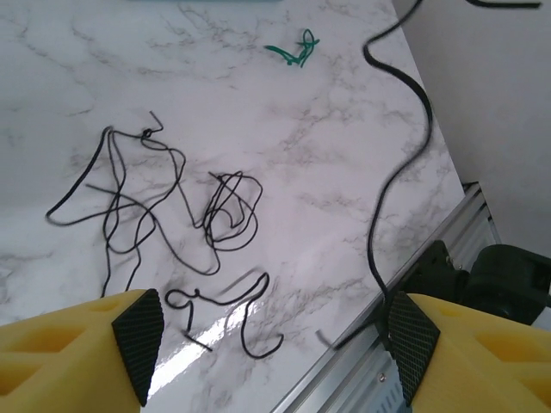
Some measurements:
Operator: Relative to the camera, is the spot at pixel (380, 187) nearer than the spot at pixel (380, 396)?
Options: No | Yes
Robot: No
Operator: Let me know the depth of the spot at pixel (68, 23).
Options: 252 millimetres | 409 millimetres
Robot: 252 millimetres
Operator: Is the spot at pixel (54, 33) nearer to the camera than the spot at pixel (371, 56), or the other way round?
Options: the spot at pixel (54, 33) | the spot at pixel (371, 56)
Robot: the spot at pixel (54, 33)
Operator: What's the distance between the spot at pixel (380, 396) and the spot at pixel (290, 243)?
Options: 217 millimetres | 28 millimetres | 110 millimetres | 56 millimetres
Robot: 217 millimetres
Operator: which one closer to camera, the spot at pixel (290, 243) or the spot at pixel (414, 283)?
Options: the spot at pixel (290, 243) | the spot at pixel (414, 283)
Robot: the spot at pixel (290, 243)
